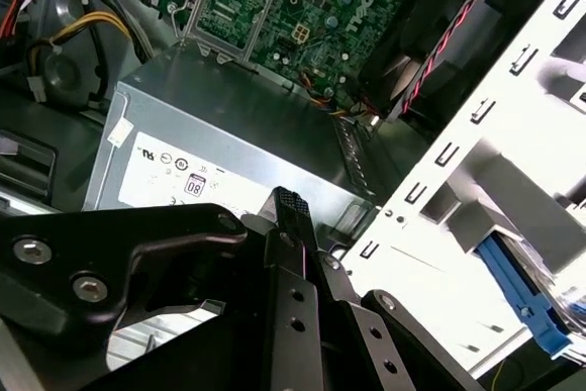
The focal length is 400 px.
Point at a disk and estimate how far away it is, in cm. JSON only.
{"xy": [525, 297], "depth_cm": 29.2}
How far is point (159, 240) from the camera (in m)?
0.093
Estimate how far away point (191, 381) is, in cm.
7.0
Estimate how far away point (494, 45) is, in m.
0.159
